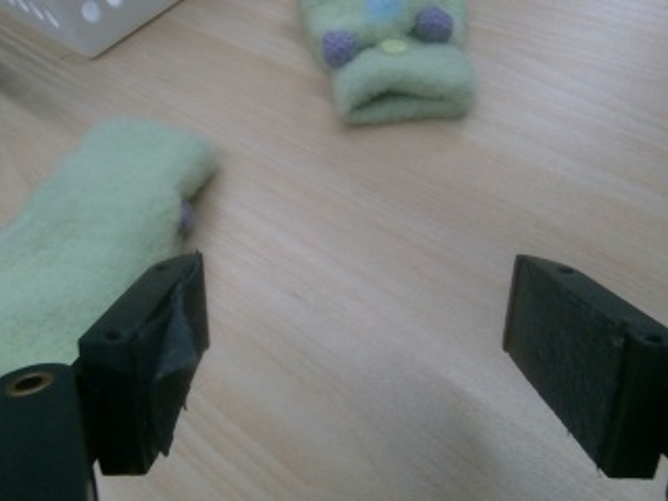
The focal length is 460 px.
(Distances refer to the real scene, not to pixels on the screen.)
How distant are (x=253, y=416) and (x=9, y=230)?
0.360 ft

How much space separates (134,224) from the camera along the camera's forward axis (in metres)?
0.14

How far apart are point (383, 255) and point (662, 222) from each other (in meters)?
0.10

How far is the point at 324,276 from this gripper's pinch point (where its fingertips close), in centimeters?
4.5

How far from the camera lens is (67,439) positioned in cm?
5.3

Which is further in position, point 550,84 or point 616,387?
point 550,84

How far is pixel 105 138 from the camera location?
0.18 m

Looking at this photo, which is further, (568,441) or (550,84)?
(550,84)

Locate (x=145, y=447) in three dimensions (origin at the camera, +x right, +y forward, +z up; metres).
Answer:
(-0.028, 0.066, -0.029)

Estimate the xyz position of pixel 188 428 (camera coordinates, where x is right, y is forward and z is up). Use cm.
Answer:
(-4.3, 13.2, -5.3)

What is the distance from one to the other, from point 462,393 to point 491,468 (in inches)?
0.80

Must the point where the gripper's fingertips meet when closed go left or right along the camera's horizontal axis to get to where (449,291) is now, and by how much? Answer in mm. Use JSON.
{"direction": "right", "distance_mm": 34}

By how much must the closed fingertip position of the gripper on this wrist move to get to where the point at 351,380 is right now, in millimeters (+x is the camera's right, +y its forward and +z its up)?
(1, 24, -33)

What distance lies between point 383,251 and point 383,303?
0.067 ft

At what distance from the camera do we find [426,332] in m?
0.14

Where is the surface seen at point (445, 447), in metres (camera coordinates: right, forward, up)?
(0.030, 0.125, -0.054)

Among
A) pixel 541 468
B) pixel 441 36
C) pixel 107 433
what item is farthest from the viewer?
pixel 441 36

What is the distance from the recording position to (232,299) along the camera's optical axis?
0.508 feet

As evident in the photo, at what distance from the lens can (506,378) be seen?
134 mm

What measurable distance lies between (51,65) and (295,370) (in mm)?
222

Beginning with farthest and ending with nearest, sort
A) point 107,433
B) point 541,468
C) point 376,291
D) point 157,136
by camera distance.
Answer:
point 157,136, point 376,291, point 541,468, point 107,433

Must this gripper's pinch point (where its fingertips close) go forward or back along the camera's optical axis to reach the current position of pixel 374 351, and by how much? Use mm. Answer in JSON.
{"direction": "forward", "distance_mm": 29}

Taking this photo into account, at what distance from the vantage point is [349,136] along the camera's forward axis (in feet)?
0.63

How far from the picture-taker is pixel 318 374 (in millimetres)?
138

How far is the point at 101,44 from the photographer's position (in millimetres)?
234

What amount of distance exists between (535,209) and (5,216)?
0.692ft

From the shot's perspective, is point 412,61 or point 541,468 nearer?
point 541,468
